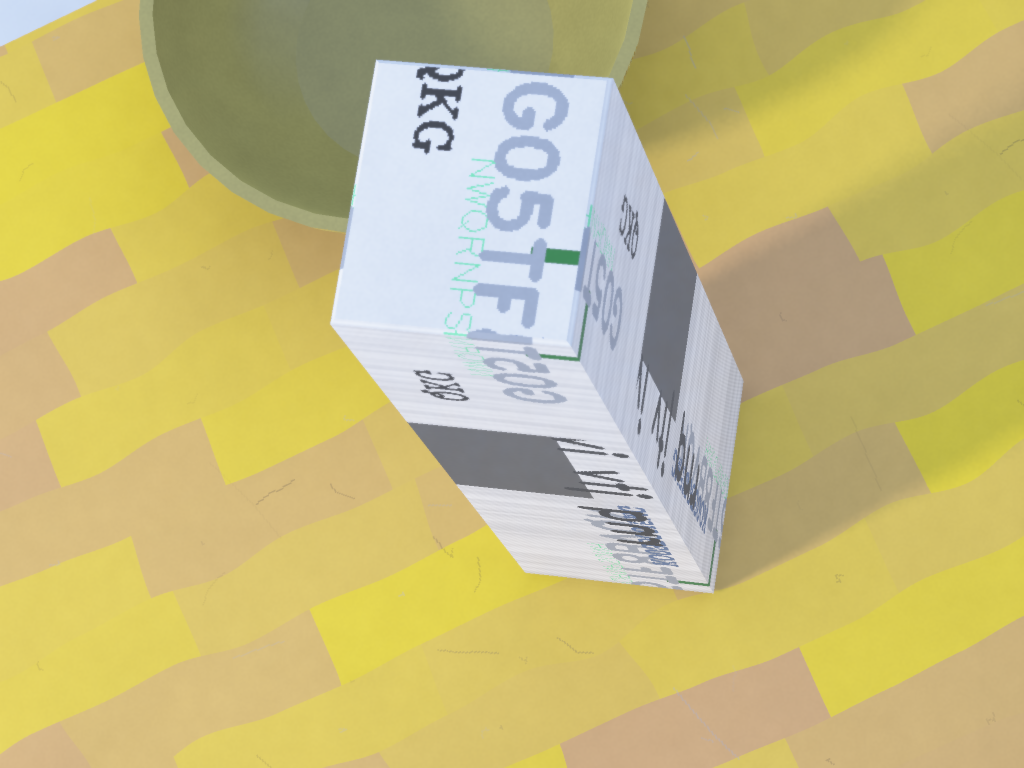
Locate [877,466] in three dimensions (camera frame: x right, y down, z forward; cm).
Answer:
(7.5, 1.7, 71.1)

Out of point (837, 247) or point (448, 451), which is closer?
point (448, 451)

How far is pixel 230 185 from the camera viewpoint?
2.347 ft

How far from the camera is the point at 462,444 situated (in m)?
0.619

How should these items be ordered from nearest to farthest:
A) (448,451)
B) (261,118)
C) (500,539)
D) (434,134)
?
1. (434,134)
2. (448,451)
3. (500,539)
4. (261,118)

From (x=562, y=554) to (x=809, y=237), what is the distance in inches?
3.53

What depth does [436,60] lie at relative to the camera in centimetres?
75.1

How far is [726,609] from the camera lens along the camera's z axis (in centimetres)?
70.8

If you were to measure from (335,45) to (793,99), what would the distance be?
0.101 meters

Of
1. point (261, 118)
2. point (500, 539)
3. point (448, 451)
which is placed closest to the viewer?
point (448, 451)

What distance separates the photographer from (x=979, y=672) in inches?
27.36

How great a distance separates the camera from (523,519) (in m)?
0.670

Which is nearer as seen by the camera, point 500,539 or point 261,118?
point 500,539

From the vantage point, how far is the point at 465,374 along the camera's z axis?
1.878 ft

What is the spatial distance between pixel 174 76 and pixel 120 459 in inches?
3.27

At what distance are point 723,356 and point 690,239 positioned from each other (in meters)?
0.048

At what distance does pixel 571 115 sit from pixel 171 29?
0.200m

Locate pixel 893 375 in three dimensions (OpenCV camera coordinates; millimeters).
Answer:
(79, -2, 716)

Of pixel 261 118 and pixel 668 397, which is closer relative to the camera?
pixel 668 397

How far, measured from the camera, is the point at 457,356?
56.2 cm

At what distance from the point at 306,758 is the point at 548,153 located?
20.3 centimetres

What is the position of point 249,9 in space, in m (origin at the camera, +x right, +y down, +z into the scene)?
(-0.057, -0.082, 0.754)

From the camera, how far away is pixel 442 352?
0.561m
